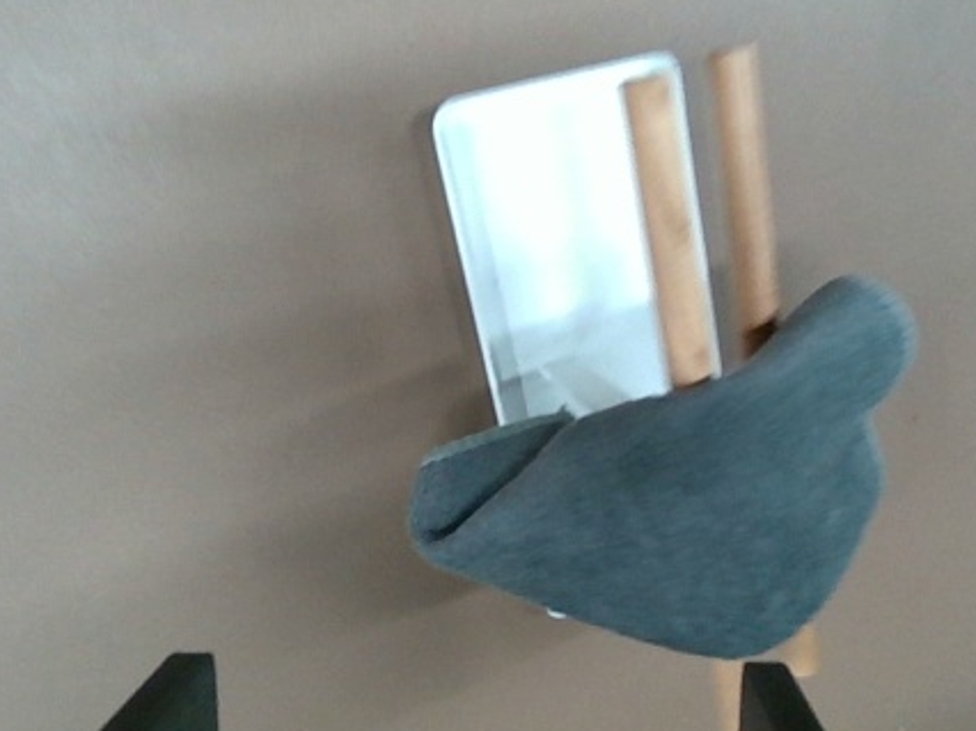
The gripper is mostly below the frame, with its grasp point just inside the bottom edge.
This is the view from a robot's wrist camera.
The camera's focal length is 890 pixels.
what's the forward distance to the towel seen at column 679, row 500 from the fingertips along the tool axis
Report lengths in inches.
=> 4.2 inches forward.
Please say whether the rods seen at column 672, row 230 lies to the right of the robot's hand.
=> yes
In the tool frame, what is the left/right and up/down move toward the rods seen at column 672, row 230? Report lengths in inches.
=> Go 1.9 inches to the right and 3.7 inches up.
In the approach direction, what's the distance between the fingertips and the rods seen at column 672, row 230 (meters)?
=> 0.097 meters along the approach axis.
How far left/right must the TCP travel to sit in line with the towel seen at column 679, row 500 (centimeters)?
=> Close to 5.3 centimeters to the right.
